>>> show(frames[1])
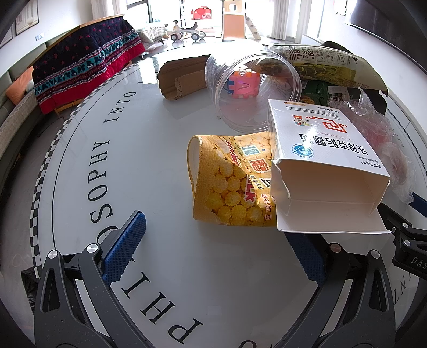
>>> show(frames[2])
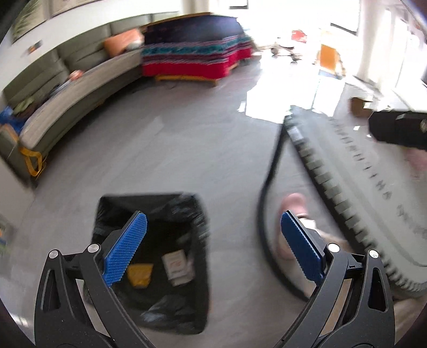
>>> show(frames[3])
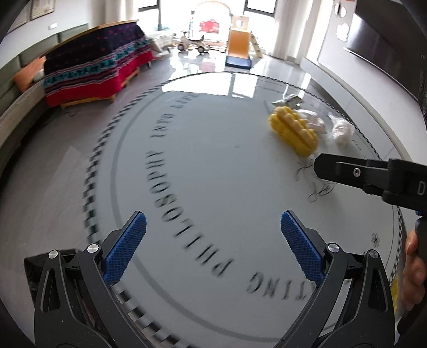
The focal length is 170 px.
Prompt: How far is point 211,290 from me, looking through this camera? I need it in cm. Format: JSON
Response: {"value_cm": 14.6}

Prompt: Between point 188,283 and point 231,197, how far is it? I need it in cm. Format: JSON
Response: {"value_cm": 12.3}

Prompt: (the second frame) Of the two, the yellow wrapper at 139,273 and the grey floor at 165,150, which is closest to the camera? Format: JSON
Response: {"value": "yellow wrapper"}

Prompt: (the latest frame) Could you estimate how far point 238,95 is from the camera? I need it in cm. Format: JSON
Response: {"value_cm": 40.3}

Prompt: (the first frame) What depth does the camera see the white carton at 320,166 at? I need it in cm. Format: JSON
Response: {"value_cm": 5.6}

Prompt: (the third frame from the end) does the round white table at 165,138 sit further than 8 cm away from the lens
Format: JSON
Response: {"value": true}

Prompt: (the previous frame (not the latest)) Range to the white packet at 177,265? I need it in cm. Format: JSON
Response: {"value_cm": 42.7}

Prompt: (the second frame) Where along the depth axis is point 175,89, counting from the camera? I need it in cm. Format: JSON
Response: {"value_cm": 132.0}

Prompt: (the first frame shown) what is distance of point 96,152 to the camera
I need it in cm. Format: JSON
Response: {"value_cm": 14.4}

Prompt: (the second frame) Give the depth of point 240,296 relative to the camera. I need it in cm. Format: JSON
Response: {"value_cm": 41.6}

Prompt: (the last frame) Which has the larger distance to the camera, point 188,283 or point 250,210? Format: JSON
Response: {"value": "point 250,210"}

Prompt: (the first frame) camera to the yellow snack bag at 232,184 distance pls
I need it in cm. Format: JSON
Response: {"value_cm": 7.9}

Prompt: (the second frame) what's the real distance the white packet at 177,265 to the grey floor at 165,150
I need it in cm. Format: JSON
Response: {"value_cm": 59.6}

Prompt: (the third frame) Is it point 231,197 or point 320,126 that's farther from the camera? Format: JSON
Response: {"value": "point 320,126"}

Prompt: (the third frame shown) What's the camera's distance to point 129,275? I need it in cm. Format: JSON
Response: {"value_cm": 14.2}

